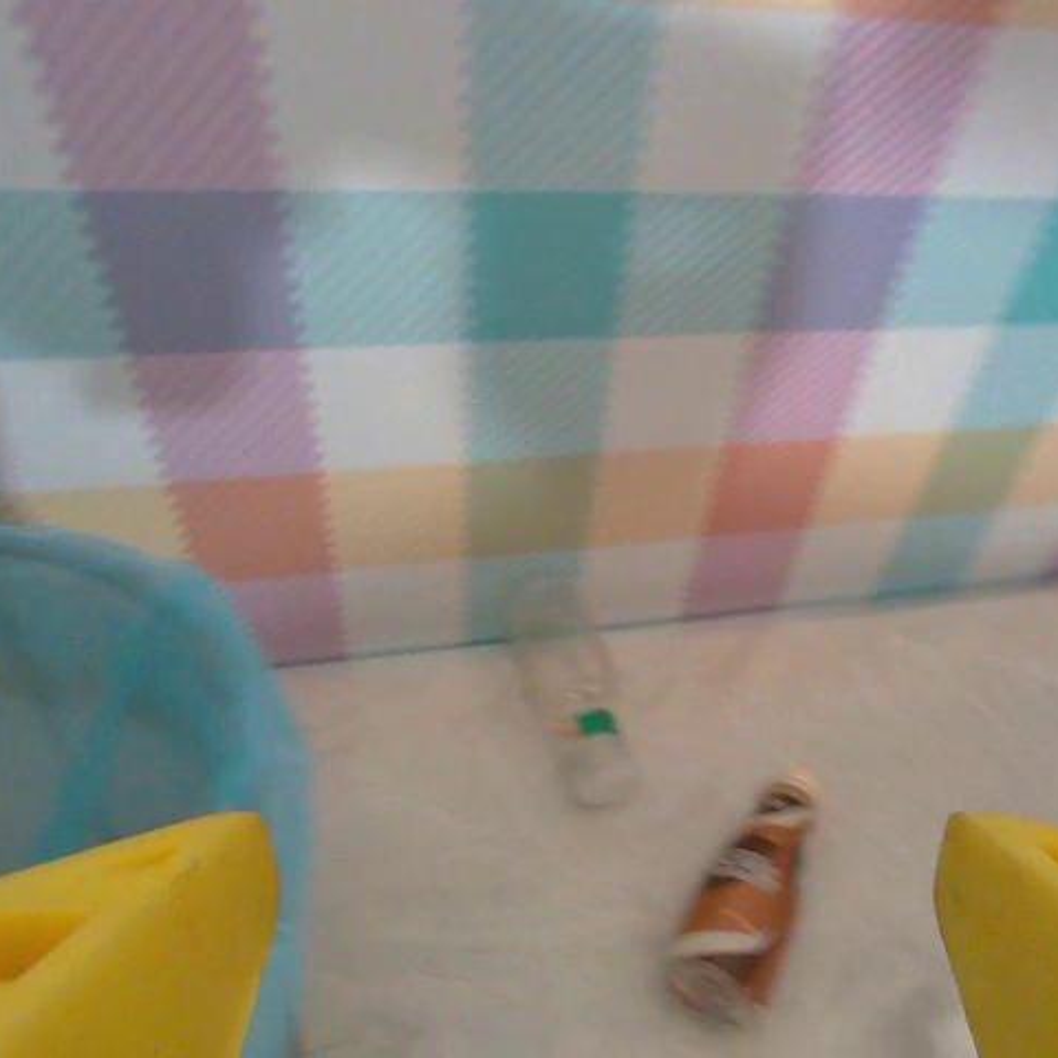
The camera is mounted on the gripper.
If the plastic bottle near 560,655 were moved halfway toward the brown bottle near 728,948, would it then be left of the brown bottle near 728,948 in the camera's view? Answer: yes
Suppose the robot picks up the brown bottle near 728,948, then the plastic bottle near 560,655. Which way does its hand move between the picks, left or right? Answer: left
